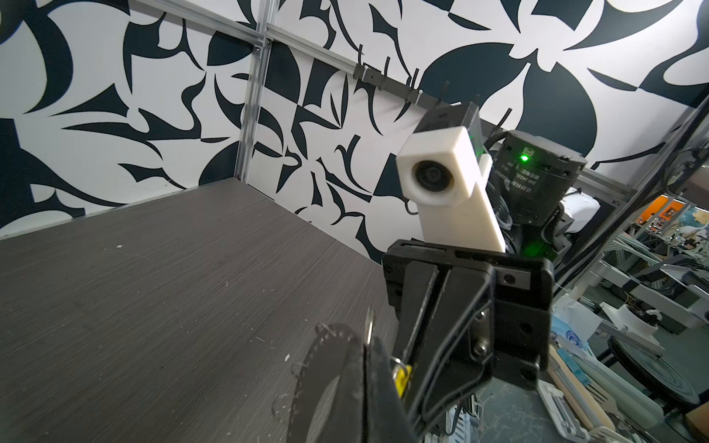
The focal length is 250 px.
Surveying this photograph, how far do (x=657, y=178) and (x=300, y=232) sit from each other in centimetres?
84.0

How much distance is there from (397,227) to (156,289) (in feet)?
1.94

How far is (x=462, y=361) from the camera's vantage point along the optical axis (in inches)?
5.53

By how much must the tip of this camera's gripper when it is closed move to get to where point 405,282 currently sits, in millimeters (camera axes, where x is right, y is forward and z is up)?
(26, 52, 12)

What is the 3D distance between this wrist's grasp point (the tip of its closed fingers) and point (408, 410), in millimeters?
30

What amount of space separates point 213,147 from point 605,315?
1622 mm

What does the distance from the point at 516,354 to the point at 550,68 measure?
651 millimetres

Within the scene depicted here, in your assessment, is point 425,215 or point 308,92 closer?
point 425,215

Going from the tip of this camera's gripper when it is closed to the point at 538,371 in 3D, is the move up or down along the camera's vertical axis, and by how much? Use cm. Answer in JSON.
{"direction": "down", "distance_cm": 3.0}

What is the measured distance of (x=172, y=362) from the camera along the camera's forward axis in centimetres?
36.4

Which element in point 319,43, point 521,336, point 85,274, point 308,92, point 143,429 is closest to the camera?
point 521,336

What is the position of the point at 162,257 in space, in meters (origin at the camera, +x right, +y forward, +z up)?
(-0.407, 0.500, -0.086)

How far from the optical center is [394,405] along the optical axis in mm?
62

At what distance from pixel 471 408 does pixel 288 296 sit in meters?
0.41

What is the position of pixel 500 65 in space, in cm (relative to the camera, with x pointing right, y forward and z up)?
(32.0, 58.1, 32.0)

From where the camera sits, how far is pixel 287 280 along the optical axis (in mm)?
571

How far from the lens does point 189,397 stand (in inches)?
13.34

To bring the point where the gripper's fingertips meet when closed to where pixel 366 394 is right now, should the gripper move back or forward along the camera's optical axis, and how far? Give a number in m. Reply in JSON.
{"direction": "back", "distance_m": 0.024}

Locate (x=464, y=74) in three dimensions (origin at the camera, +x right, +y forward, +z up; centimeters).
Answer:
(24.7, 60.8, 31.5)

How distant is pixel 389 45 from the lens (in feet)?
2.11

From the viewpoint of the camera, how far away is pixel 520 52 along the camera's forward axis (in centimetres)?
56.3

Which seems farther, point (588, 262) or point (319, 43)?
point (319, 43)

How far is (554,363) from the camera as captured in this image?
0.60 metres

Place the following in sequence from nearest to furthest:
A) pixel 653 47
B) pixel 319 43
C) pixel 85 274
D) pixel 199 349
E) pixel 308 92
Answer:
pixel 199 349 < pixel 85 274 < pixel 653 47 < pixel 319 43 < pixel 308 92

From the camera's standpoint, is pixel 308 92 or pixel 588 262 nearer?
pixel 588 262

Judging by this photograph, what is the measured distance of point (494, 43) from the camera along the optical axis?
0.57 m

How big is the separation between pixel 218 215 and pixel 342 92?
472 mm
